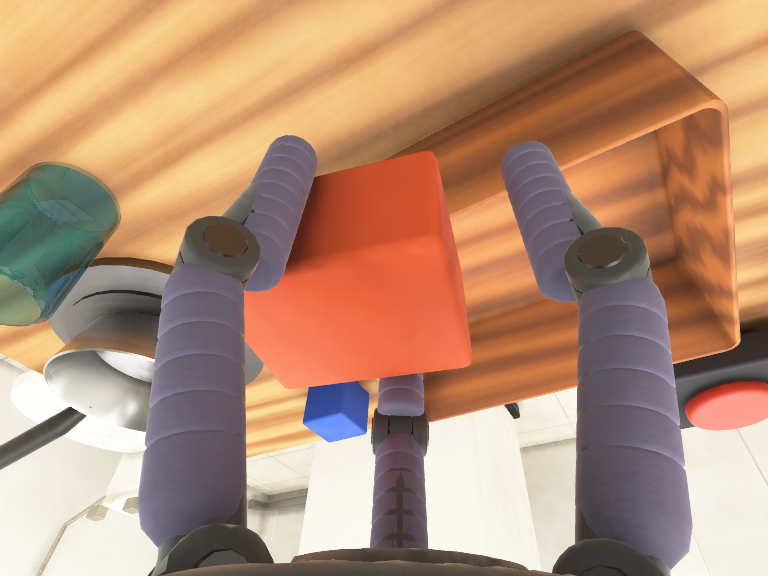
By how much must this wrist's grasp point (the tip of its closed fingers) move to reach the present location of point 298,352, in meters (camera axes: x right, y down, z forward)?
(-0.030, 0.034, -0.006)

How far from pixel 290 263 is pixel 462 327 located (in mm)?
47

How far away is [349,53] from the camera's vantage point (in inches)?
9.58

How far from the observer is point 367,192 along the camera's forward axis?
0.367ft

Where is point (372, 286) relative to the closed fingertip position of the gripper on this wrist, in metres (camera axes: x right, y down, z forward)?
(-0.009, 0.015, -0.027)

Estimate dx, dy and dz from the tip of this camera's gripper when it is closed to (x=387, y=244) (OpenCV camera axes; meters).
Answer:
(-0.006, 0.006, -0.033)

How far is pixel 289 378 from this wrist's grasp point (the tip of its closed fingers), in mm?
55

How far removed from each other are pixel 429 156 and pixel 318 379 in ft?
0.235

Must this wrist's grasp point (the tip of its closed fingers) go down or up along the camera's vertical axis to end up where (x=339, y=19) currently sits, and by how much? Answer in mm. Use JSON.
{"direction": "up", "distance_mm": 126}

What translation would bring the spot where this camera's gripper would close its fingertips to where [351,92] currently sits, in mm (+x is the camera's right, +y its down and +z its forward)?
(-26, -99, 129)

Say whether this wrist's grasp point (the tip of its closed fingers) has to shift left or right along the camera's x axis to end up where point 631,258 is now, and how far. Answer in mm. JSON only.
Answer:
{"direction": "right", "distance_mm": 36}

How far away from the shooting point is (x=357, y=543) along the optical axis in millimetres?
1250

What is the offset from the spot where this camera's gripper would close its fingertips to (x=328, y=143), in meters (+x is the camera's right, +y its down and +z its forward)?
(-0.042, -0.077, 0.153)

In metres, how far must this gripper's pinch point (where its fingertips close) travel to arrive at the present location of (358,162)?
0.177

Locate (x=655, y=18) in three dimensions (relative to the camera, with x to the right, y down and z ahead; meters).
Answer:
(0.139, -0.138, 0.226)

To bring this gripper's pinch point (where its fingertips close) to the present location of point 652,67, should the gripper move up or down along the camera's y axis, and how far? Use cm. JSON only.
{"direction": "up", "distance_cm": 8.3}

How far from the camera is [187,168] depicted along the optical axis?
29.9cm

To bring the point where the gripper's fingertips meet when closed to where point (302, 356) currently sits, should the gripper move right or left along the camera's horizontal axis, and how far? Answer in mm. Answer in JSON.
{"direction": "left", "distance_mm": 29}

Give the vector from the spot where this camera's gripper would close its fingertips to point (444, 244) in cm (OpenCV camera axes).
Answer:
(0.7, 0.6, -3.3)
